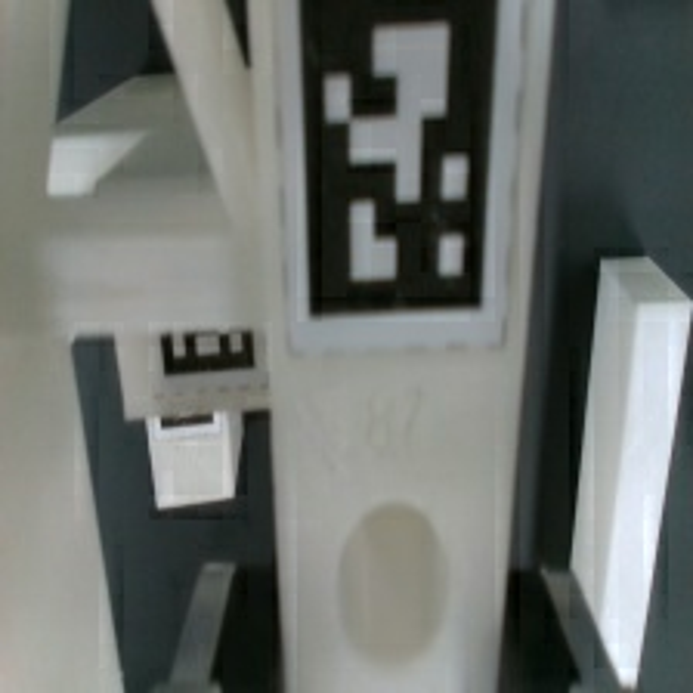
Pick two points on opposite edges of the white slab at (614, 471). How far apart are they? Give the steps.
True size ≈ 3.4 cm
Edge pixels: (583, 468), (666, 476)
Apparent size = sqrt((666 - 583)^2 + (476 - 468)^2) = 83 px
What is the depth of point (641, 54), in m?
0.191
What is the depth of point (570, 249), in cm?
20.8
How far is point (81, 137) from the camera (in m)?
0.131
